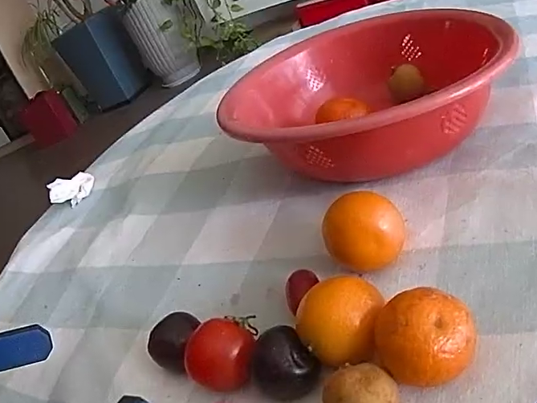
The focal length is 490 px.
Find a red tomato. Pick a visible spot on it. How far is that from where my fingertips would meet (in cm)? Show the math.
Where the fingertips would meet: at (343, 400), depth ≈ 12.9 cm
Red tomato: at (218, 352), depth ≈ 20.2 cm
Forward = object depth - fingertip depth = 20.2 - 12.9 = 7.3 cm
Right of the fingertips ≈ -5.2 cm
Down from the fingertips ≈ 0.1 cm
Straight-line distance = sqrt(forward^2 + right^2 + down^2) = sqrt(7.3^2 + (-5.2)^2 + 0.1^2) = 9.0 cm
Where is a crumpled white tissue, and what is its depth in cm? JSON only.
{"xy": [70, 188], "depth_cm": 42.5}
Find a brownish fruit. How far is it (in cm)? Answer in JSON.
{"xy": [359, 396], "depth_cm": 16.7}
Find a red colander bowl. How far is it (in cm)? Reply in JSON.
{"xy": [486, 30], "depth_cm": 28.8}
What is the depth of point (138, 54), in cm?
236.8
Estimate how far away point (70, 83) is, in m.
2.518
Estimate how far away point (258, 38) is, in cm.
214.3
